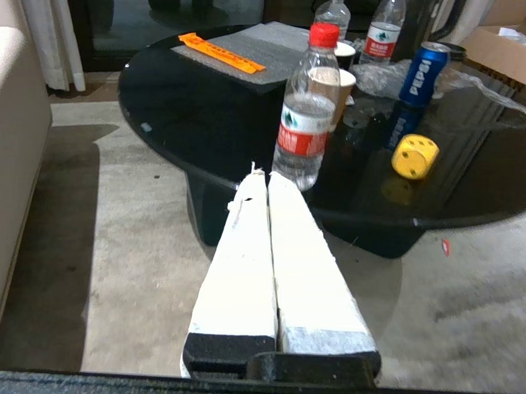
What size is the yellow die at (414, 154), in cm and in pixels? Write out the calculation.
Real size ≈ 6.7 cm
Opposite edges: (404, 176), (424, 136)
Apparent size = √((424 - 404)² + (176 - 136)²) = 45 px
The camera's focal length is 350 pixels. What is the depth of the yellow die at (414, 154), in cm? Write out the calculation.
Distance from the camera = focal length × real size / apparent size = 350 × 6.7 / 45 = 52.1 cm
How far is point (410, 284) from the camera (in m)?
0.93
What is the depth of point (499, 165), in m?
0.59
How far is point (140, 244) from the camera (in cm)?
97.2
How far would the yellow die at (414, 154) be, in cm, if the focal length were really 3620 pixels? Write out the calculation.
Distance from the camera = focal length × real size / apparent size = 3620 × 6.7 / 45 = 539.0 cm
